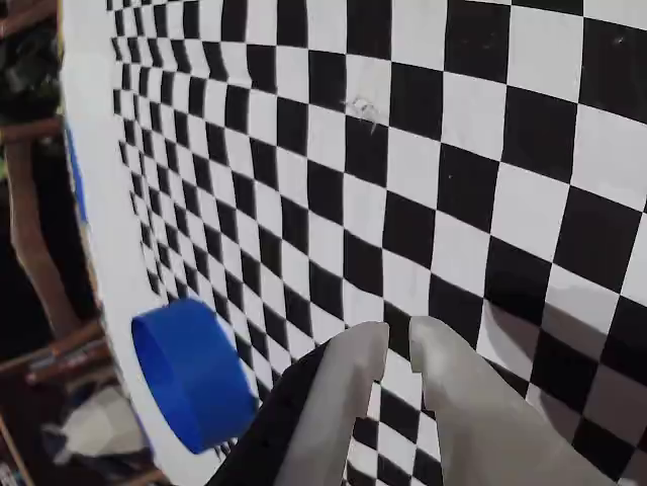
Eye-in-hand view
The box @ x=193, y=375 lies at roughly 29 centimetres from the camera.
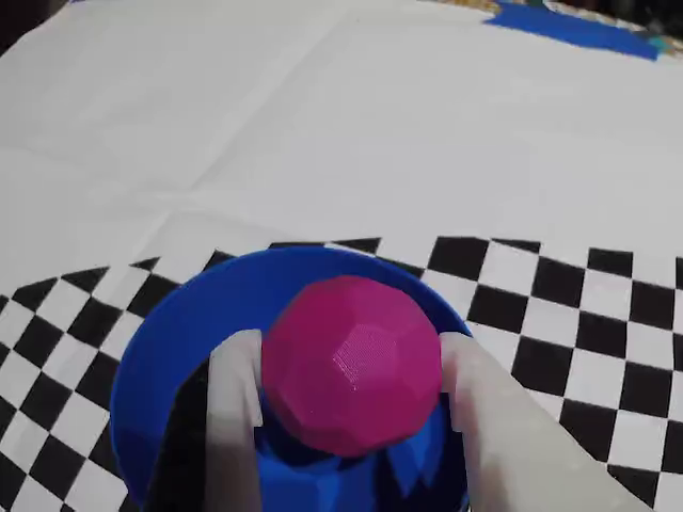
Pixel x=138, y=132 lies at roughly 28 centimetres from the camera.
